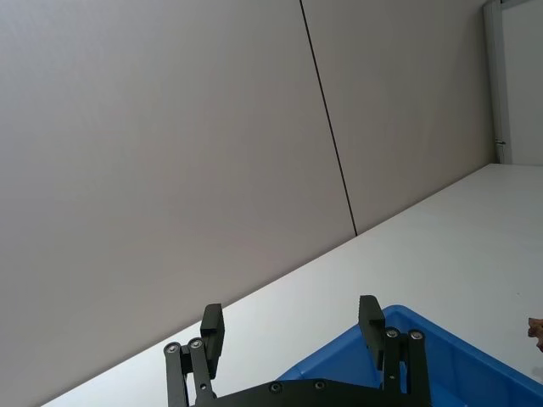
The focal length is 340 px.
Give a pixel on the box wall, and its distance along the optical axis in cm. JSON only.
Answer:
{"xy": [440, 364], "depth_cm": 29.8}

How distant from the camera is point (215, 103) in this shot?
488 millimetres

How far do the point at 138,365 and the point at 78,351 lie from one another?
0.080 metres

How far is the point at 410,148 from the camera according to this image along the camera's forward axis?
681mm

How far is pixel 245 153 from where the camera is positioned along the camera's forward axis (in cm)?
52.0

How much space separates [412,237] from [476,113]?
1.226ft

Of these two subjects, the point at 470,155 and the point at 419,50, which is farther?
the point at 470,155

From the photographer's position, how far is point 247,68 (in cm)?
50.4

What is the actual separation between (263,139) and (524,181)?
0.553 m

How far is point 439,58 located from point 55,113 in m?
0.685

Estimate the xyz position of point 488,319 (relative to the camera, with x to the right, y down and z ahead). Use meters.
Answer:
(0.247, 0.139, 0.380)

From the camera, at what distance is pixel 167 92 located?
0.456 meters

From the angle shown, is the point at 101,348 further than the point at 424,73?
No

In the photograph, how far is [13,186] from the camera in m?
0.382

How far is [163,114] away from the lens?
45.6 cm

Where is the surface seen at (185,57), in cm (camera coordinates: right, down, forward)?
(-12.1, -19.6, 46.2)

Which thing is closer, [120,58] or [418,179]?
[120,58]

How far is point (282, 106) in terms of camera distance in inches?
21.25
